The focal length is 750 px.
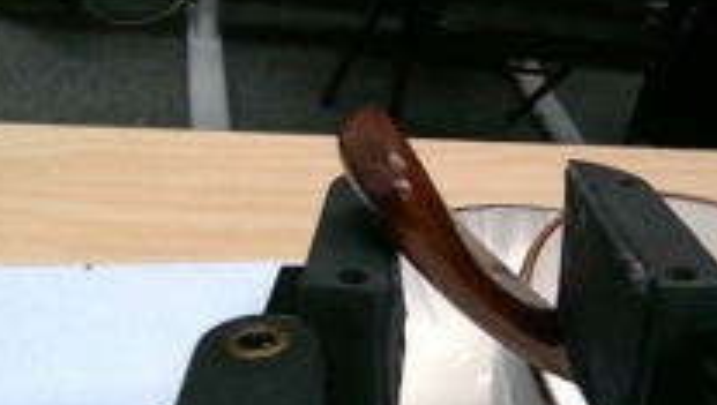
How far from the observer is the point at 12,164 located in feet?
0.993

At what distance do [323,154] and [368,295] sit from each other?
0.884 ft

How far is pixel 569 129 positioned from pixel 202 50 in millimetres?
762

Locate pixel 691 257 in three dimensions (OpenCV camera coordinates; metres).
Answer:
(0.036, 0.006, 0.078)

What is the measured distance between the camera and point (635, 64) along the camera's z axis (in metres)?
1.084

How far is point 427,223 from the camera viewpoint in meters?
0.091

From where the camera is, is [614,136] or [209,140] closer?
[209,140]

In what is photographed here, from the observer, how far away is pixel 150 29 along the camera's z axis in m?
1.615

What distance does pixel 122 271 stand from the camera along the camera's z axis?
242 millimetres

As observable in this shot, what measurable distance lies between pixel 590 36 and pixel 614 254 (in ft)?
3.387

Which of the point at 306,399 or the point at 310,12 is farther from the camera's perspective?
the point at 310,12

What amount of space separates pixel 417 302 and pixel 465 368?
2.4cm

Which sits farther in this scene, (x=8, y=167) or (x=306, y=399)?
(x=8, y=167)

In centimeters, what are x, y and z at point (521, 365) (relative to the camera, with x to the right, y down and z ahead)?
(3.2, 3.2, 14.5)

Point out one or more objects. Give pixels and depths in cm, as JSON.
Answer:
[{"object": "spoon handle", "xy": [434, 230], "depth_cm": 9.1}]

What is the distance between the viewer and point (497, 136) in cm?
151.7

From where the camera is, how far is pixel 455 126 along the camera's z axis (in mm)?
1518

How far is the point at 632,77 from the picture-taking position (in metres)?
1.812
